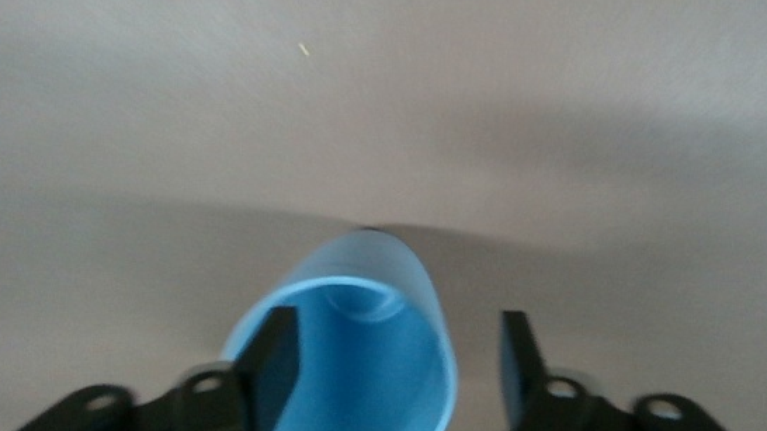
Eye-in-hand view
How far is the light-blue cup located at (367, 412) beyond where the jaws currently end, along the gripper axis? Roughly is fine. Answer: Something like 5 centimeters.
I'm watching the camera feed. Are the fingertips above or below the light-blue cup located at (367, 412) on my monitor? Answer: The fingertips appear above the light-blue cup located at (367, 412) in the frame.
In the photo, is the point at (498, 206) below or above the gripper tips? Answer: The point at (498, 206) appears above the gripper tips in the photo.
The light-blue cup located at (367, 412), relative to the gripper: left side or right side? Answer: Easy: left.
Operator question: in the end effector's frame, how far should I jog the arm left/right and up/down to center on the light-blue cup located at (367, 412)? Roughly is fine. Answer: It's 2 centimeters to the left and 5 centimeters down.
